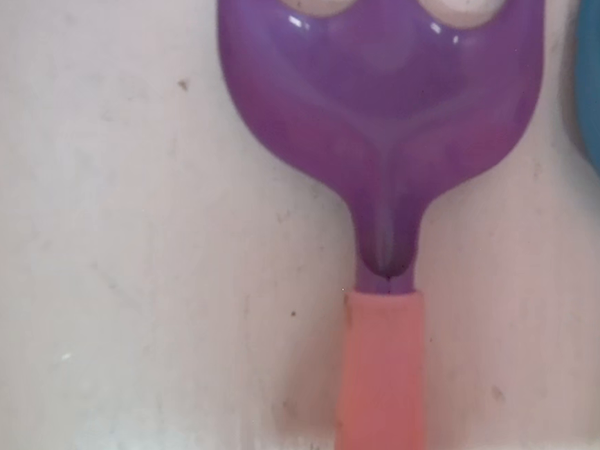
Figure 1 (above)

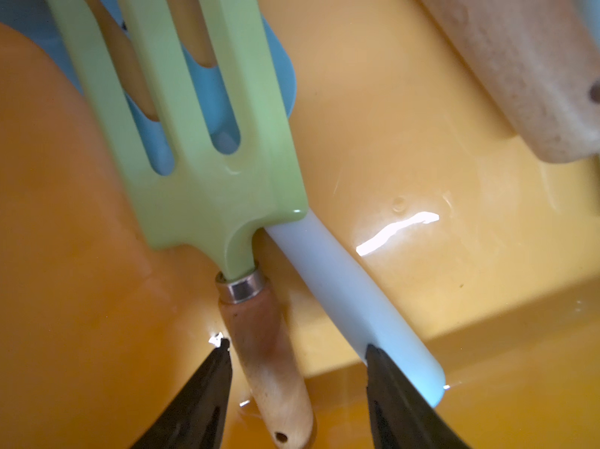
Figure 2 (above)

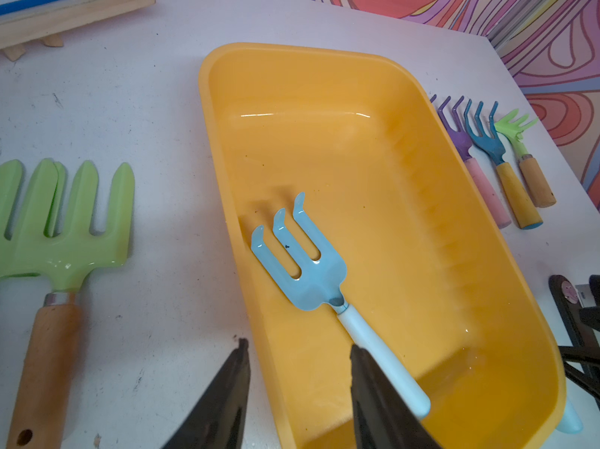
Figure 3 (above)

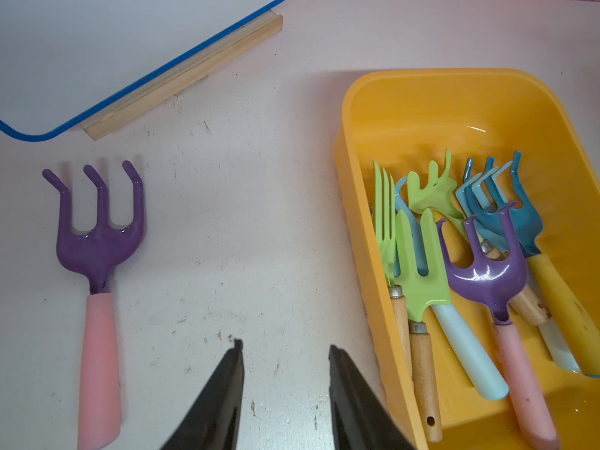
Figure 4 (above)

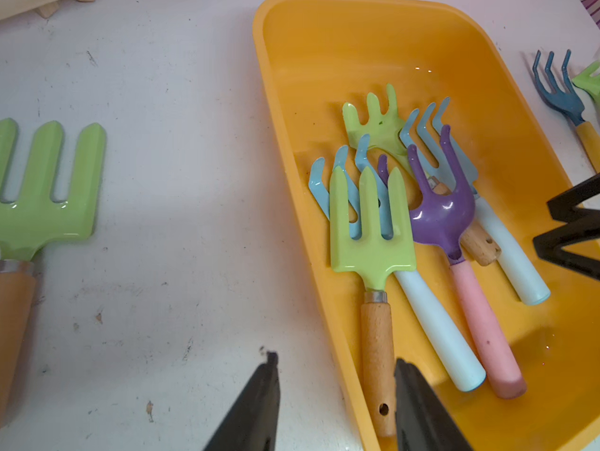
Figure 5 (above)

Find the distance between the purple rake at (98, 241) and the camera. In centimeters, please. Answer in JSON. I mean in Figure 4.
{"result_cm": 21.0}

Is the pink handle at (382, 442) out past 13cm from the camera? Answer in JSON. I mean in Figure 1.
{"result": false}

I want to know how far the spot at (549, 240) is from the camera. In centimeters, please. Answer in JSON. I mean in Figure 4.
{"result_cm": 29.5}

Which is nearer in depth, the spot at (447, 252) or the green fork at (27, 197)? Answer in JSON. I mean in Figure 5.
{"result": "green fork at (27, 197)"}

